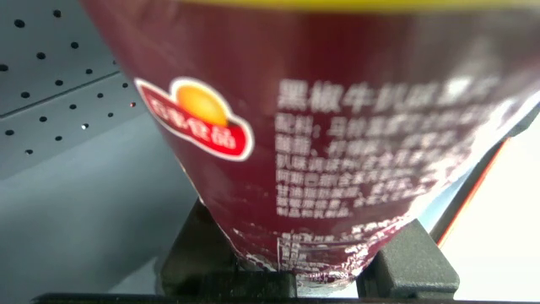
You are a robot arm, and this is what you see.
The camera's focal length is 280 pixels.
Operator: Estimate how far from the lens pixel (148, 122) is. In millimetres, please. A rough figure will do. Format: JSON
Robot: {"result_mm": 296}
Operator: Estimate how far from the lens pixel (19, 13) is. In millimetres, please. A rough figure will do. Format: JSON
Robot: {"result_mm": 190}
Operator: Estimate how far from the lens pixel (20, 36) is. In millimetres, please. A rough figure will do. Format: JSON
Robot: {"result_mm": 198}
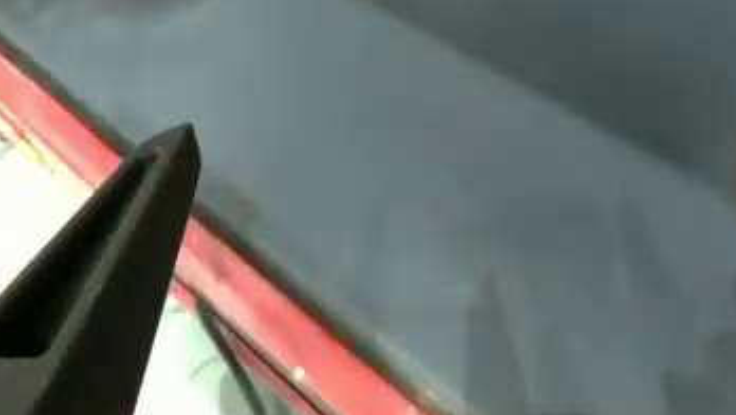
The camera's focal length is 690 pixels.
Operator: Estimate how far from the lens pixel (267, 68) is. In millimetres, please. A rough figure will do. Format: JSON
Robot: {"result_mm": 375}
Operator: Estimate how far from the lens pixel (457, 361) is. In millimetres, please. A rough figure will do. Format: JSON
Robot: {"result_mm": 284}
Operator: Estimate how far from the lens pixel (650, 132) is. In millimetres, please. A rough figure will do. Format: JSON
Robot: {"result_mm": 316}
